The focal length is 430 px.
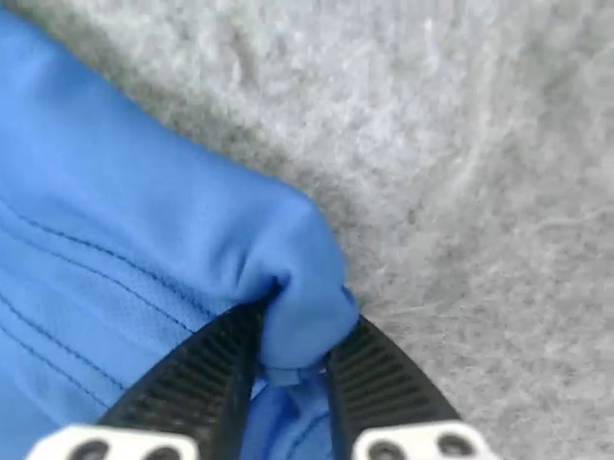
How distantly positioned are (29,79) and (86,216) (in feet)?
0.10

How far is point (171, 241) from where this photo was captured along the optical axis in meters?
0.10

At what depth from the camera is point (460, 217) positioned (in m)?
0.11

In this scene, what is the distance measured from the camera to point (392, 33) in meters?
0.10

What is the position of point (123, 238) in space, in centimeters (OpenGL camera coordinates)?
(-4.6, -0.2, -10.4)

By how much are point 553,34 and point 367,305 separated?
8.0 centimetres

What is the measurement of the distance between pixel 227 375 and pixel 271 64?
0.228ft

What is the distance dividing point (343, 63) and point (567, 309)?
0.306 ft

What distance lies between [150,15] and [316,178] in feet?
0.17

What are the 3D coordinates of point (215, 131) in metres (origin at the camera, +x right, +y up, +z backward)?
(-0.024, 0.023, -0.103)

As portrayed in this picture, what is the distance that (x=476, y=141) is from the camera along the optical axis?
10.7 centimetres

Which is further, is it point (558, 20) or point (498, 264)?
point (498, 264)

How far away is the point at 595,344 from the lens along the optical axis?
0.426ft

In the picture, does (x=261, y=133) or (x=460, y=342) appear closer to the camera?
(x=261, y=133)

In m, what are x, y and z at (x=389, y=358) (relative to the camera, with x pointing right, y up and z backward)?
(0.017, -0.029, -0.099)

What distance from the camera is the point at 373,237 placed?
4.49 inches

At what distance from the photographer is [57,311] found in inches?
4.45

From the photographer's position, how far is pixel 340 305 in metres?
0.11

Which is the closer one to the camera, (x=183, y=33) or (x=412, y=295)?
(x=183, y=33)

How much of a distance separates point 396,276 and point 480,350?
0.118ft

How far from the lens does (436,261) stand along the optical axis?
0.12 m
